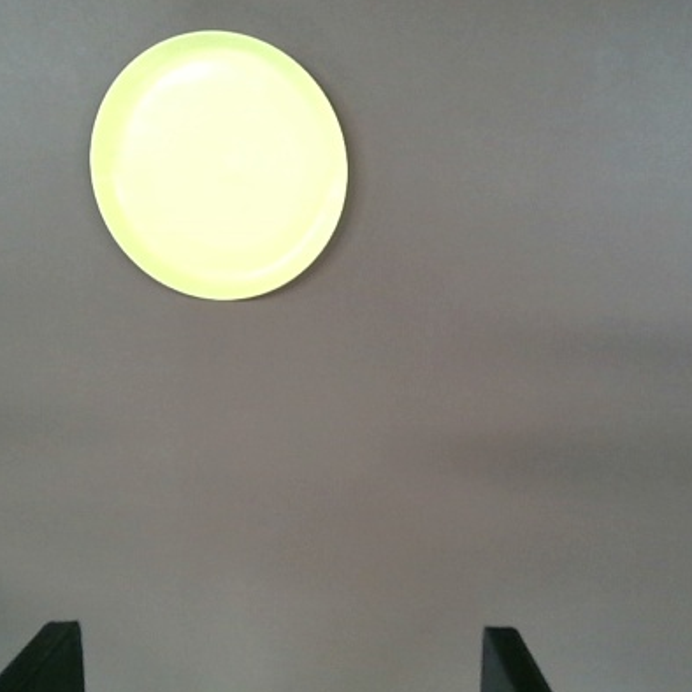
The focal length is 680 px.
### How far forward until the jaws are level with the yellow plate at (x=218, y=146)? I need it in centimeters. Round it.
36 cm.

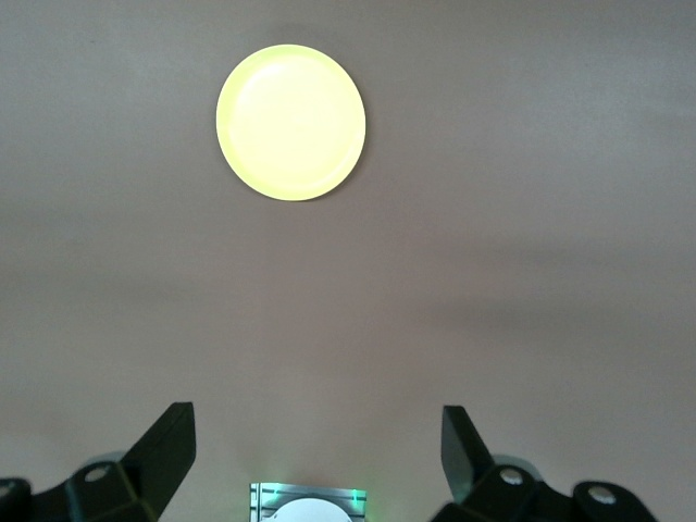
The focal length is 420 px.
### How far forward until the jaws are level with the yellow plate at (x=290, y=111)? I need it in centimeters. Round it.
39 cm.

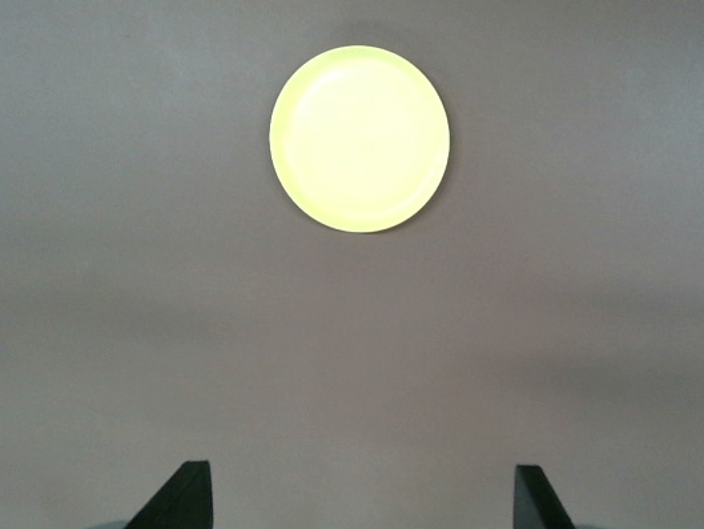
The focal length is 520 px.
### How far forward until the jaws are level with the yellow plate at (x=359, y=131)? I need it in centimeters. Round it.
40 cm.

